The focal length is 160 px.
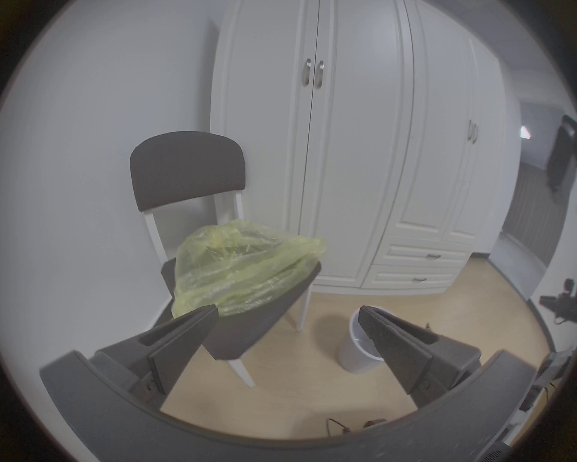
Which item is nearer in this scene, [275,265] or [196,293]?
[196,293]

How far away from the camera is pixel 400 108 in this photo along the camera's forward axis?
0.414 meters

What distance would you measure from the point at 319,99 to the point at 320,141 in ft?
0.517

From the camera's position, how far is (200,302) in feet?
0.840

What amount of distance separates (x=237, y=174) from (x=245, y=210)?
17.7 centimetres

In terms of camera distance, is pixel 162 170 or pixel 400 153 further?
pixel 400 153

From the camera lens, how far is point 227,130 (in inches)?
20.56

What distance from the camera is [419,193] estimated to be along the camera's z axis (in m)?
0.556

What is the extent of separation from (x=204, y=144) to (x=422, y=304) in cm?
143.8

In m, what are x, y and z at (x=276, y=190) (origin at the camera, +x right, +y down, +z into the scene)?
(-0.050, -0.167, 0.625)

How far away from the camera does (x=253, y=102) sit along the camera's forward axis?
46.9 cm

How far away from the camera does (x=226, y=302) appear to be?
0.279 m

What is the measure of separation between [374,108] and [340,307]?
3.163 feet

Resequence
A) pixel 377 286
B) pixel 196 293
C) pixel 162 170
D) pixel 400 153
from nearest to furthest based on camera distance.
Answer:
pixel 196 293 < pixel 162 170 < pixel 400 153 < pixel 377 286

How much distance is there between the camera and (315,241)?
448 mm

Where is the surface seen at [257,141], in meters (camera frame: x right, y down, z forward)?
(-0.116, -0.342, 0.538)

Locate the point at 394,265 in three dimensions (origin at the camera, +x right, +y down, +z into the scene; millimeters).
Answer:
(582, 188, 744)

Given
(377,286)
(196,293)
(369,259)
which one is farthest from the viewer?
(377,286)

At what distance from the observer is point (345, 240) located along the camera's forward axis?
0.702 metres

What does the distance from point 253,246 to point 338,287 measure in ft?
2.123

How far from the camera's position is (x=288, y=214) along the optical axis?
26.32 inches

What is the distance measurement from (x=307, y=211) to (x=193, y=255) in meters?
0.466

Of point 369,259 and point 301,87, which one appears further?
point 369,259
